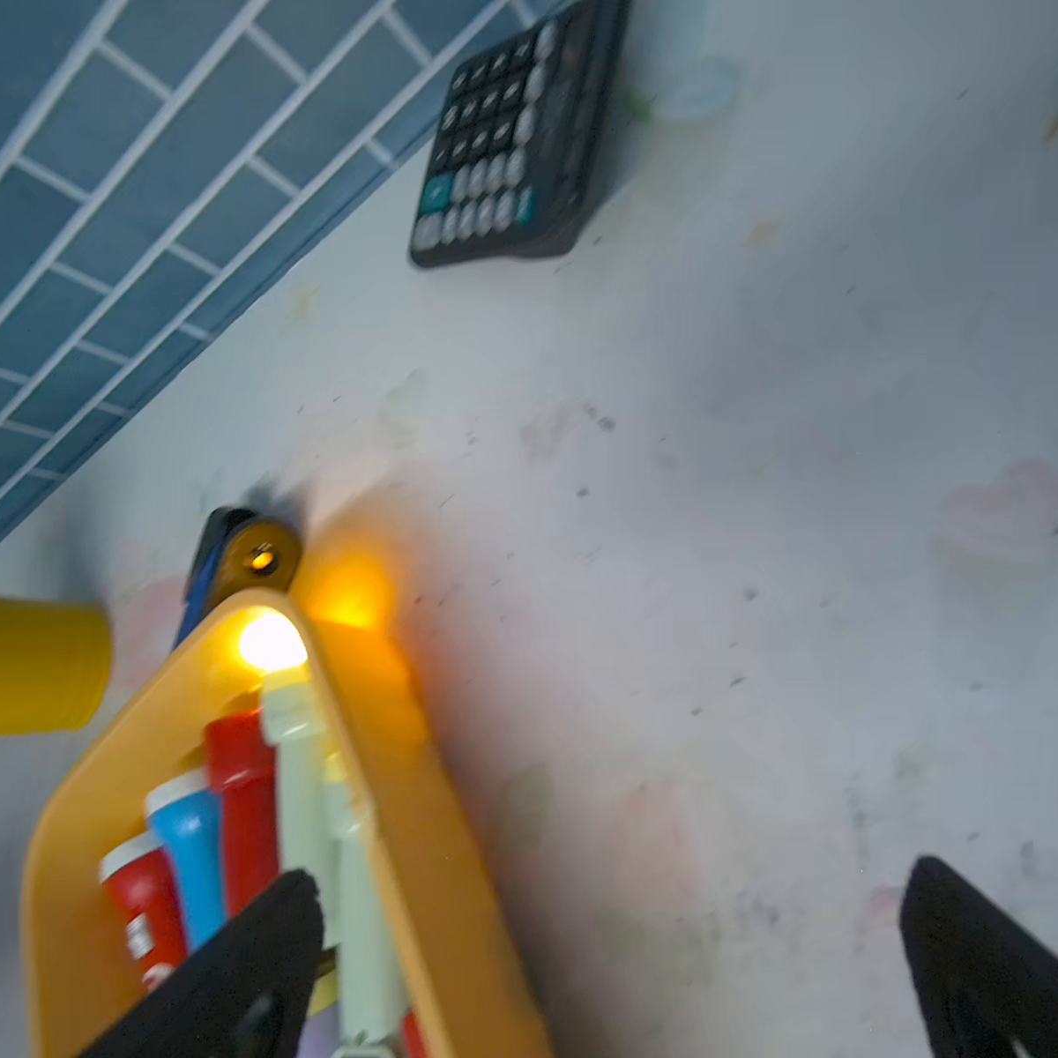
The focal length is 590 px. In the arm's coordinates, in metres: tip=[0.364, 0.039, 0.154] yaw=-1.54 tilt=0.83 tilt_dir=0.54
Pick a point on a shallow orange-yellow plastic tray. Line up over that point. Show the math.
Shallow orange-yellow plastic tray: at (473, 1004)
Going straight down, the gripper lands at: (782, 783)
Offset right in the image ~ -0.104 m
Offset up in the image ~ -0.073 m
Image right, in the arm's axes = (cos(yaw), sin(yaw)) = (cos(-1.54), sin(-1.54)) = (0.031, -1.000)
Image up, in the arm's axes = (-sin(yaw), cos(yaw)) = (1.000, 0.031)
Move = offset right * image right + offset up * image up = -0.104 * (0.031, -1.000) + (-0.073) * (1.000, 0.031) = (-0.076, 0.102) m
Target = tip + move = (0.364, 0.039) + (-0.076, 0.102) = (0.288, 0.141) m
Length of the move = sqrt((-0.076)**2 + 0.102**2) = 0.127 m
Already lined up (within 0.02 m)? 0.127 >= 0.02, so no
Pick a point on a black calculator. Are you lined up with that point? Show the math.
Black calculator: at (509, 200)
Going straight down, the gripper lands at: (782, 783)
Offset right in the image ~ -0.114 m
Offset up in the image ~ 0.260 m
Image right, in the arm's axes = (cos(yaw), sin(yaw)) = (cos(-1.54), sin(-1.54)) = (0.031, -1.000)
Image up, in the arm's axes = (-sin(yaw), cos(yaw)) = (1.000, 0.031)
Move = offset right * image right + offset up * image up = -0.114 * (0.031, -1.000) + 0.260 * (1.000, 0.031) = (0.256, 0.122) m
Target = tip + move = (0.364, 0.039) + (0.256, 0.122) = (0.620, 0.161) m
Length of the move = sqrt(0.256**2 + 0.122**2) = 0.284 m
Lined up (within 0.02 m)? 0.284 >= 0.02, so no
